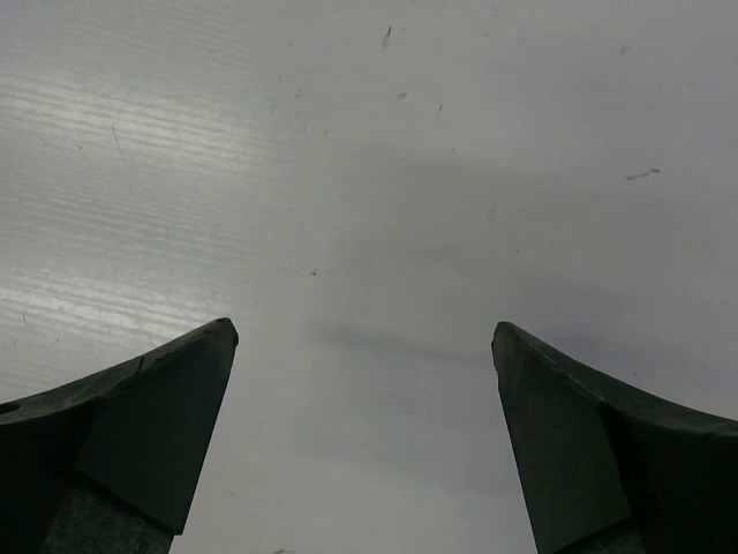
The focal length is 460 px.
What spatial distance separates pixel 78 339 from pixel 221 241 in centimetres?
8.9

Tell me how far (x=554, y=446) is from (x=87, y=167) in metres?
0.234

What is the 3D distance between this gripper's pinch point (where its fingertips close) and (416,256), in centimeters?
9.1

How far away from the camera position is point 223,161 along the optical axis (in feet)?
0.725

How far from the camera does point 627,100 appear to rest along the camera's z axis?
0.750 ft

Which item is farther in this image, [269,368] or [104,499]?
[269,368]

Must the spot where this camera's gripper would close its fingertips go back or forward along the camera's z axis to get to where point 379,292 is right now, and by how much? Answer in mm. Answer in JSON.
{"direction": "forward", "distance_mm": 84}

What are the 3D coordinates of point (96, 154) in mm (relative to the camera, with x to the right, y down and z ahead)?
(-137, -58, 217)

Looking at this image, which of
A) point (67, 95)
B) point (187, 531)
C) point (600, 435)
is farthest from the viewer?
point (187, 531)

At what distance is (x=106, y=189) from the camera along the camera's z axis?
22.0 centimetres

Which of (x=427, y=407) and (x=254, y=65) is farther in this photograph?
(x=427, y=407)

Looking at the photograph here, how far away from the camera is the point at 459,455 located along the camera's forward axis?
0.245 meters

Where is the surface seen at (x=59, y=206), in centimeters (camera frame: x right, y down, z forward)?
(-15.6, -3.3, 21.9)

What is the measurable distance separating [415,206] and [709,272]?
0.164 metres

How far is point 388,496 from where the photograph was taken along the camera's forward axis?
246 mm

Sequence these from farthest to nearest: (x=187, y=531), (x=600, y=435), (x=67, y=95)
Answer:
1. (x=187, y=531)
2. (x=67, y=95)
3. (x=600, y=435)

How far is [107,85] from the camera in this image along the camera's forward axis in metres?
0.214

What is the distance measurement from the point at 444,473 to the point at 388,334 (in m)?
0.084

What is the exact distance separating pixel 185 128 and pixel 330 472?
0.627ft

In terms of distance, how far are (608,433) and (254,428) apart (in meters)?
0.201

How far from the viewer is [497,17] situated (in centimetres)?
22.0

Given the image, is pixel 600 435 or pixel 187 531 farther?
pixel 187 531

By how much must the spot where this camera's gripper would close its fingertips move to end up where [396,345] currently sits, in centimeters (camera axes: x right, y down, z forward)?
(1.5, 1.9, 8.7)

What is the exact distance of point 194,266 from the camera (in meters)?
0.226

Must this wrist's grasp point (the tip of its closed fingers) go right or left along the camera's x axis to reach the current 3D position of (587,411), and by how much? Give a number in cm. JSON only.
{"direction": "right", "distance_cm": 4.3}

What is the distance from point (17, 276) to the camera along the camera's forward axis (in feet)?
0.728

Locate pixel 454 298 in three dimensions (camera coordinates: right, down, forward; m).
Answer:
(0.040, 0.012, 0.235)
